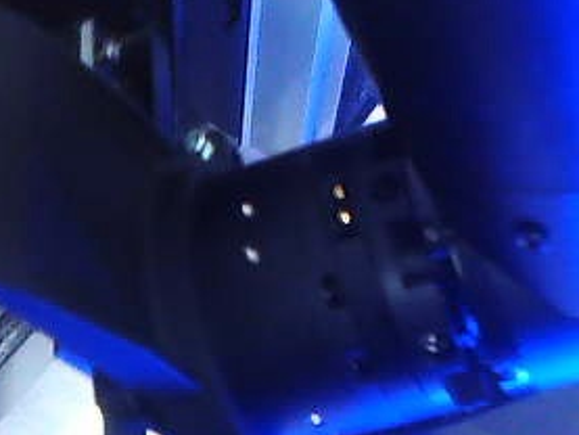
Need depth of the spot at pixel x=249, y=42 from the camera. Approx. 33.1 cm
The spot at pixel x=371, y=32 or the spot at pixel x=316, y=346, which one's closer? The spot at pixel x=371, y=32
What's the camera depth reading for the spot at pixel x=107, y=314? Approx. 14.9 cm
